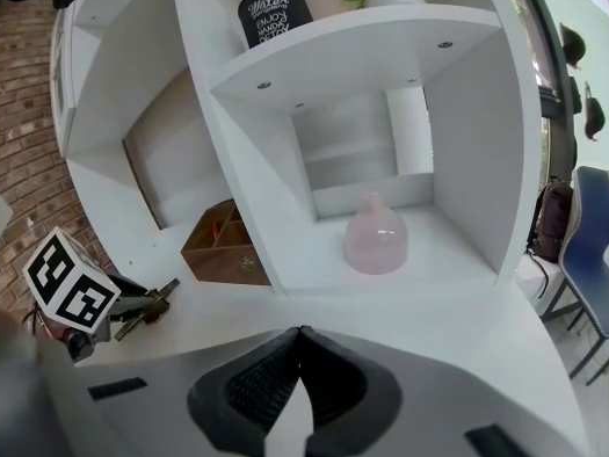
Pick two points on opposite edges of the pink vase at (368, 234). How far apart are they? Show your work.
True size ~ 7.7 cm
Edges: (352, 217), (399, 266)
Size in pixels = sqrt((399 - 352)**2 + (266 - 217)**2) = 68 px
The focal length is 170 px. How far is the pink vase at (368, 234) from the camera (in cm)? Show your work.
Depth = focal length * true size / size in pixels = 170 * 7.7 / 68 = 19.2 cm
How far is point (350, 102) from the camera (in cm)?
32.9
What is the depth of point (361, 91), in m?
0.22
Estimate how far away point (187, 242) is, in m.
0.29
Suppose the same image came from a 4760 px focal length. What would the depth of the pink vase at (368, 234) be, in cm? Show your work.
Depth = focal length * true size / size in pixels = 4760 * 7.7 / 68 = 539.0 cm
